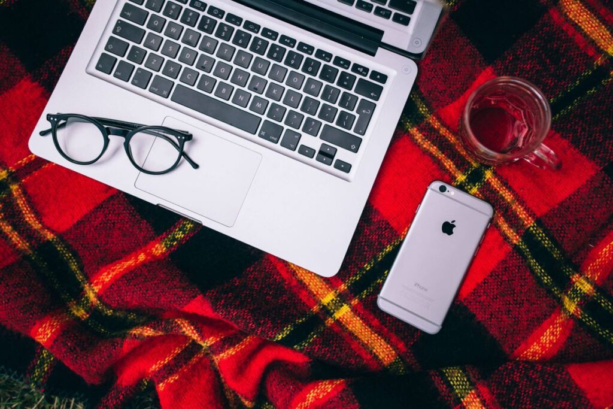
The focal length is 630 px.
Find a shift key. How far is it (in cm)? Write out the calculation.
Position in the image: (340, 138)
Edges: (322, 131), (359, 146)
Apparent span = √((359 - 322)² + (146 - 131)²) = 40 px
Actual span ≈ 3.8 cm
Depth = focal length × actual span / apparent span = 630 × 3.8 / 40 = 59.9 cm
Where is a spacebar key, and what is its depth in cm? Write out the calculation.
Position in the image: (215, 109)
Edges: (174, 92), (257, 126)
Apparent span = √((257 - 174)² + (126 - 92)²) = 90 px
Actual span ≈ 8.6 cm
Depth = focal length × actual span / apparent span = 630 × 8.6 / 90 = 60.2 cm
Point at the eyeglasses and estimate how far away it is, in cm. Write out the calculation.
Position in the image: (135, 144)
Edges: (41, 132), (197, 163)
Apparent span = √((197 - 41)² + (163 - 132)²) = 159 px
Actual span ≈ 15.3 cm
Depth = focal length × actual span / apparent span = 630 × 15.3 / 159 = 60.6 cm
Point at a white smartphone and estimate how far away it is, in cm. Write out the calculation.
Position in the image: (434, 257)
Edges: (405, 322), (464, 192)
Apparent span = √((464 - 405)² + (322 - 192)²) = 143 px
Actual span ≈ 14.0 cm
Depth = focal length × actual span / apparent span = 630 × 14.0 / 143 = 61.7 cm
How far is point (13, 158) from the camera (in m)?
0.639
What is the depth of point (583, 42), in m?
0.620
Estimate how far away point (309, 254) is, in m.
0.606
